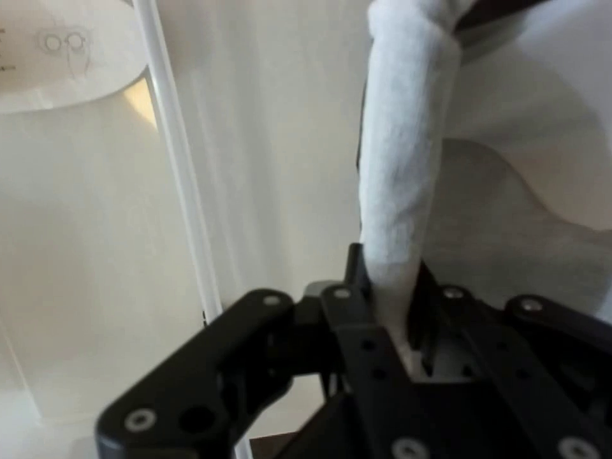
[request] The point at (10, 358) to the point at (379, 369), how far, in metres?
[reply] 0.330 metres
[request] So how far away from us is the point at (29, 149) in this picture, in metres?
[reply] 0.287 metres
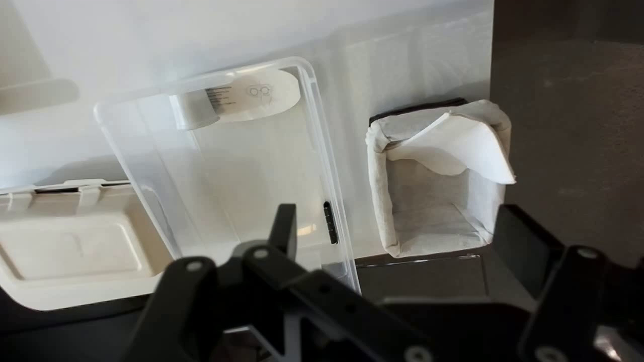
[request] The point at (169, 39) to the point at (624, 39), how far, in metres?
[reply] 0.873 metres
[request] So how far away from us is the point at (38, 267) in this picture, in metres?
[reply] 0.476 metres
